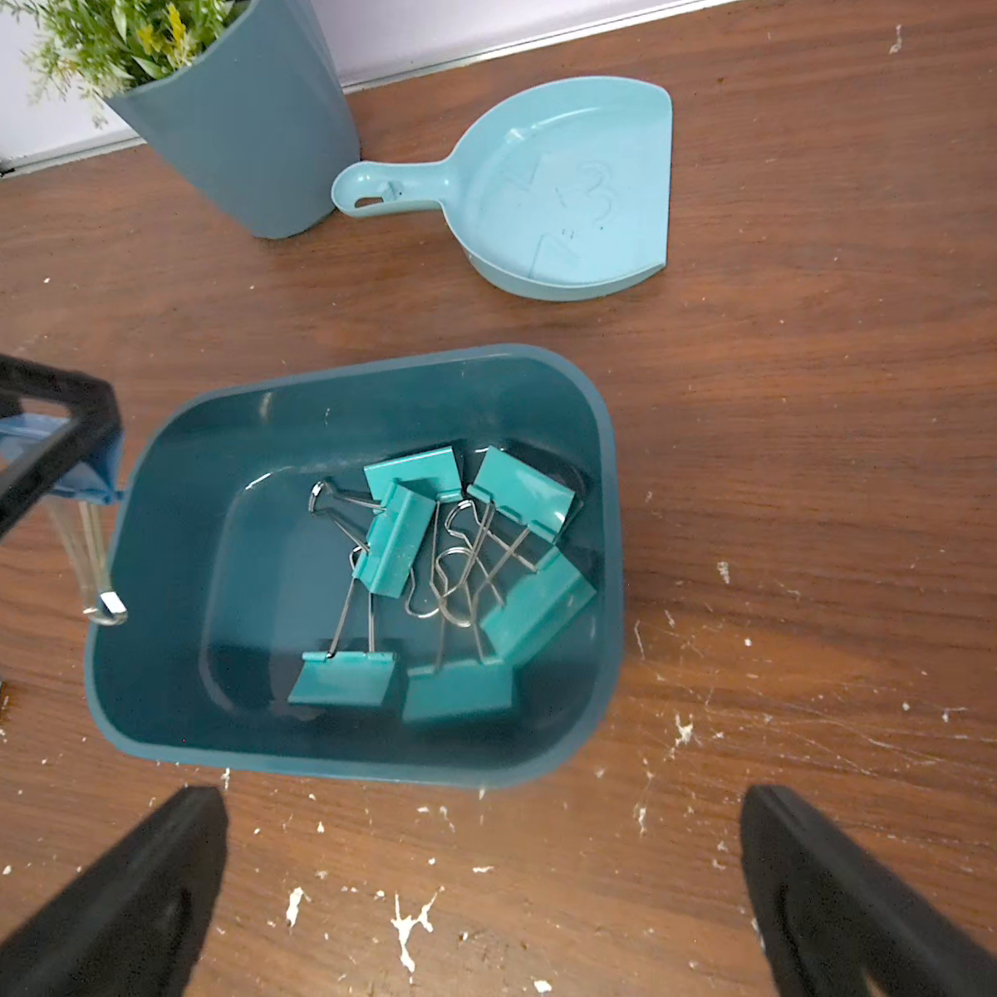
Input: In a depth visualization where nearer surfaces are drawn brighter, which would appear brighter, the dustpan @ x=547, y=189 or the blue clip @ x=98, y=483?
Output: the blue clip
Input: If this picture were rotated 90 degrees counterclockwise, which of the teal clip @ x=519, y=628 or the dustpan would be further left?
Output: the dustpan
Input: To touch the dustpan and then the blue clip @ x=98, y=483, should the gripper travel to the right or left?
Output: left
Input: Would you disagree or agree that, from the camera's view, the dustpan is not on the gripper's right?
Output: disagree
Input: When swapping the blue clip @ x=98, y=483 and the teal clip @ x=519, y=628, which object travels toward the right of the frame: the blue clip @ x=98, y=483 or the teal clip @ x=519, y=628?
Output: the blue clip
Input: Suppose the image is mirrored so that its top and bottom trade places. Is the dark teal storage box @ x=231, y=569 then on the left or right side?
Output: left
